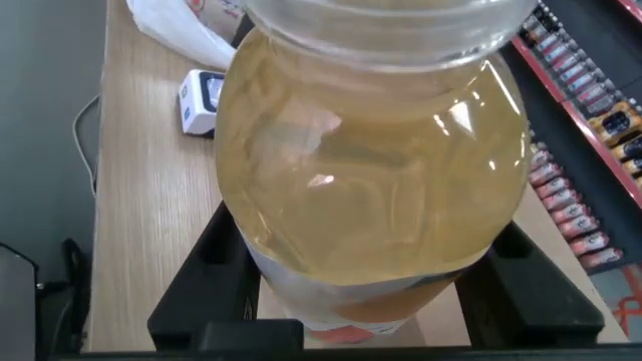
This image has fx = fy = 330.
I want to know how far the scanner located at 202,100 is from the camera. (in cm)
around 48.6 cm
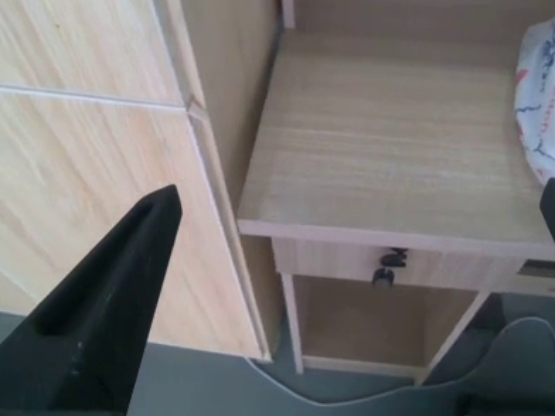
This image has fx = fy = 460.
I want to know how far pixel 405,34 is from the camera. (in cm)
around 66.7 cm
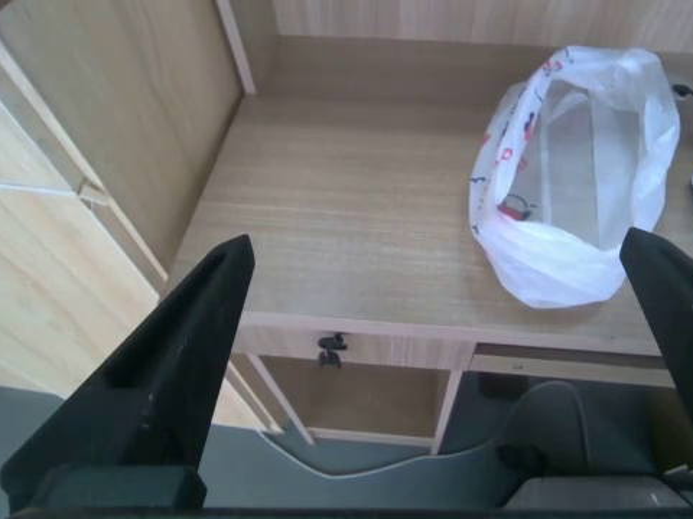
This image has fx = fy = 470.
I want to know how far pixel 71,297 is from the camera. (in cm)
around 61.5 cm
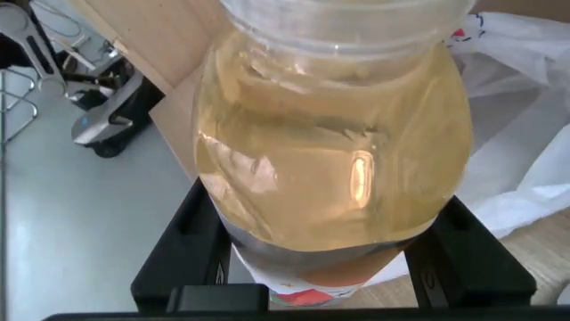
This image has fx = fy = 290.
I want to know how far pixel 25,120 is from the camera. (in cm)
around 225.1 cm
